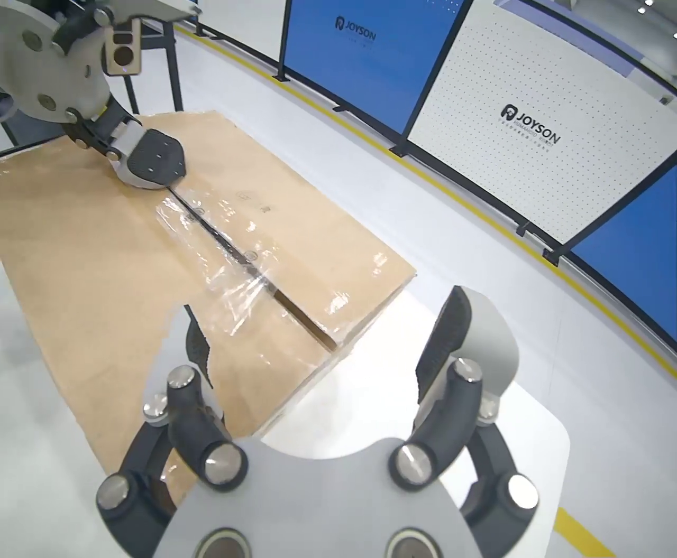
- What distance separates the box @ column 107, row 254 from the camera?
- roughly 16.3 centimeters
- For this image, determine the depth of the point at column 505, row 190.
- roughly 187.2 centimeters
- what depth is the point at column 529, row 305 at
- roughly 146.1 centimeters
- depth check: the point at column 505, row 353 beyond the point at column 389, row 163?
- no
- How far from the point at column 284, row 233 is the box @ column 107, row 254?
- roughly 12.1 centimeters
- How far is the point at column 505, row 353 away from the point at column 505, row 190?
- roughly 230.9 centimeters
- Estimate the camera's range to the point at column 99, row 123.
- roughly 18.0 centimeters
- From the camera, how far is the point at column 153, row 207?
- roughly 19.4 centimeters
